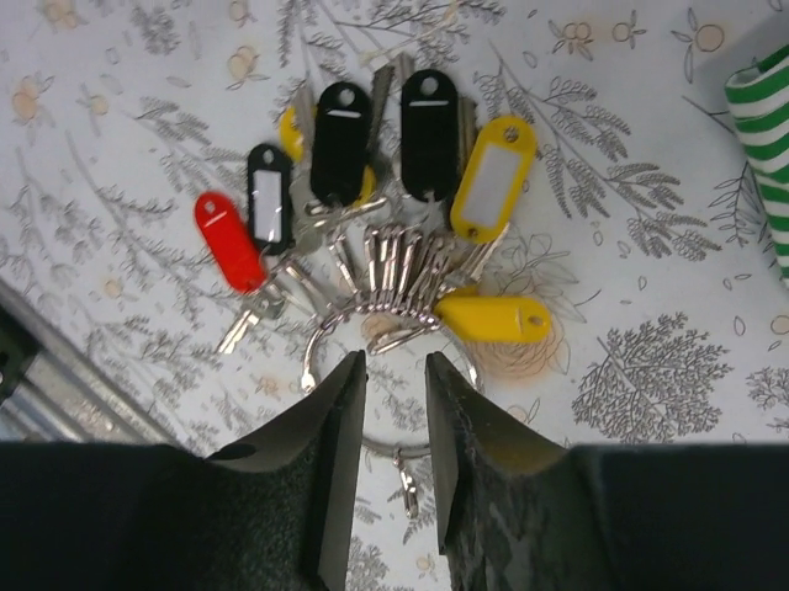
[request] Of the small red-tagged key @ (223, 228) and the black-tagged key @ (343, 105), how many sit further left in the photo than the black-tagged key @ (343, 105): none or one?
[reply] one
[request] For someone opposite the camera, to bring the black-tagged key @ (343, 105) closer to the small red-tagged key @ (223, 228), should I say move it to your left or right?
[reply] right
